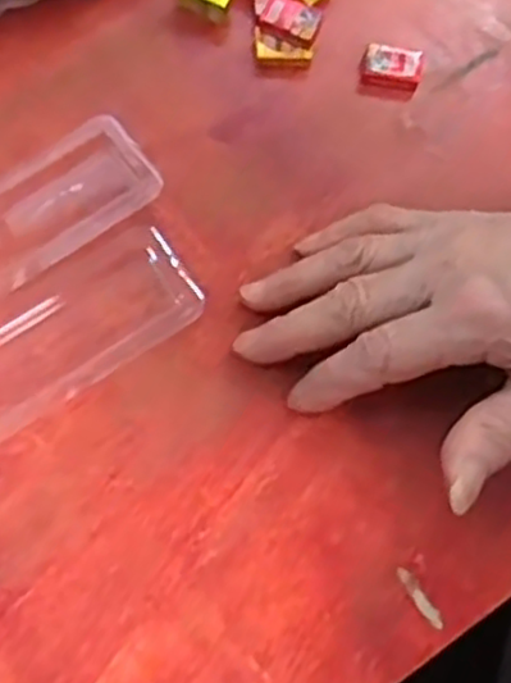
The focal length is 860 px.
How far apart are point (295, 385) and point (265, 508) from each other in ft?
0.158

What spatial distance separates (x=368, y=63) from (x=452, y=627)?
236 mm

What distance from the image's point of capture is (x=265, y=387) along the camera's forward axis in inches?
13.59

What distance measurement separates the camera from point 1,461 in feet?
1.088

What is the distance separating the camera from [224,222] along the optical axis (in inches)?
14.32

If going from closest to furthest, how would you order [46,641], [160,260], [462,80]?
1. [46,641]
2. [160,260]
3. [462,80]

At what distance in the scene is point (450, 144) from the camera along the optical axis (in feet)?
1.256

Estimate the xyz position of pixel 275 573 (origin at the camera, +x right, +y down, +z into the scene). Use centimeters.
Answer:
(0.7, 8.6, 33.2)

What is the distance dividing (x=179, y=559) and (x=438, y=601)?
97 mm

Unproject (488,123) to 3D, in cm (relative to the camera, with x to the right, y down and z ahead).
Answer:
(10.3, -9.7, 38.6)

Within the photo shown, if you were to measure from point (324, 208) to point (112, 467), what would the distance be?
0.141 metres

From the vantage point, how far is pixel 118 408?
0.341m

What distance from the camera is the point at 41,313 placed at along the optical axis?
347 millimetres

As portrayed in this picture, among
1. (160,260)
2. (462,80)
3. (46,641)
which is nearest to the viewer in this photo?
(46,641)

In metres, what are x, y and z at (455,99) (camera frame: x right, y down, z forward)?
(0.089, -0.109, 0.387)

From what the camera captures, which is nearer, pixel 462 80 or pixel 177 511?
pixel 177 511

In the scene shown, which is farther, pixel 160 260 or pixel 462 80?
pixel 462 80

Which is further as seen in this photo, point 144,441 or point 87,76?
point 87,76

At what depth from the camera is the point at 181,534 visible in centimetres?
32.9

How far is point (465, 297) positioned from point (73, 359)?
0.153 m

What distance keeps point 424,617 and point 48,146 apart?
0.792 ft

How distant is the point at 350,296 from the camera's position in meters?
0.324

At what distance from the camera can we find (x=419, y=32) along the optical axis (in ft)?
1.281
